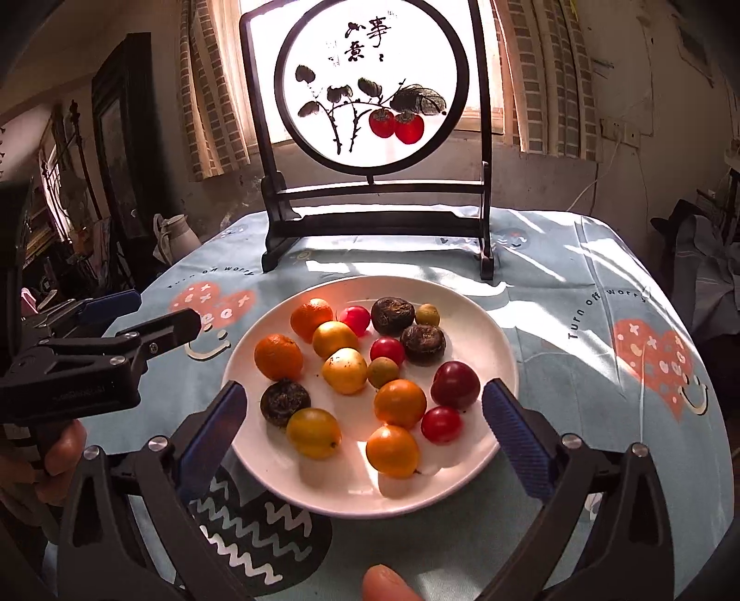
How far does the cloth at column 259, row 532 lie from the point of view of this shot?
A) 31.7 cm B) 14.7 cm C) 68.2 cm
B
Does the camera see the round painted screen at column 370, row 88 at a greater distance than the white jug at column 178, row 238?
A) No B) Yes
A
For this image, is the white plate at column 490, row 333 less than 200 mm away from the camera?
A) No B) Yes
A
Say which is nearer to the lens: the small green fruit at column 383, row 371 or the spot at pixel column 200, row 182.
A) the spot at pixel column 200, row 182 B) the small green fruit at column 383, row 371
B
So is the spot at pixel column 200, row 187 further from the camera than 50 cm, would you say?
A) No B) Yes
B
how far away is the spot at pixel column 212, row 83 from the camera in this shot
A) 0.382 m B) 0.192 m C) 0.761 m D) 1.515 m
C
